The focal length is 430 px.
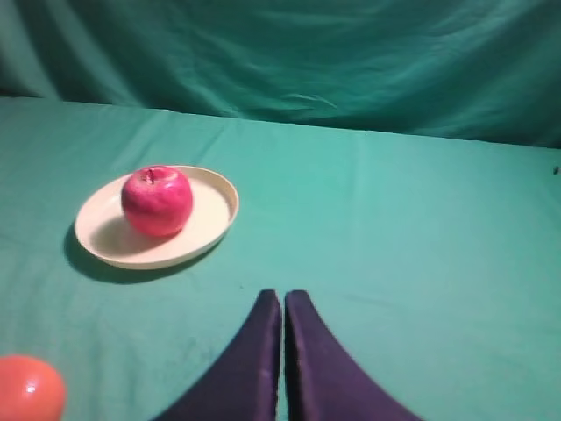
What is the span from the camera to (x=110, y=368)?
364 millimetres

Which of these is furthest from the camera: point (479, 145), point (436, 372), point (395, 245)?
point (479, 145)

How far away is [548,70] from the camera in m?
0.637

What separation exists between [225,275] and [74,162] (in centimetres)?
30.9

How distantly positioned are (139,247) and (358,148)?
0.370m

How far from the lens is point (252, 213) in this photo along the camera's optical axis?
1.766 ft

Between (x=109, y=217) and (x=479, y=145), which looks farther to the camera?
(x=479, y=145)

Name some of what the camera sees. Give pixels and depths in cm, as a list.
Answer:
- apple (157, 200): 45.8 cm
- yellow plate (210, 219): 52.3 cm

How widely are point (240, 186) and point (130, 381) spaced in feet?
0.961

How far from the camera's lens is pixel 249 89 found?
0.741 metres

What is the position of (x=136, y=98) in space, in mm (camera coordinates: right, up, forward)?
(-260, 190, 789)

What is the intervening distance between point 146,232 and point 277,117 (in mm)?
369

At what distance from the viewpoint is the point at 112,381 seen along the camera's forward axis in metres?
0.355

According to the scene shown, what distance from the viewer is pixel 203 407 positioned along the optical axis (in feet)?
0.220

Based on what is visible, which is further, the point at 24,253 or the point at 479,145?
the point at 479,145

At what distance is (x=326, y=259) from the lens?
0.481 metres

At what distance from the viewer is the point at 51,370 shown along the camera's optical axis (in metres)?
0.319

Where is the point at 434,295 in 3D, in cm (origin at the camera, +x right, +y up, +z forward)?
(16.0, -9.5, 44.9)
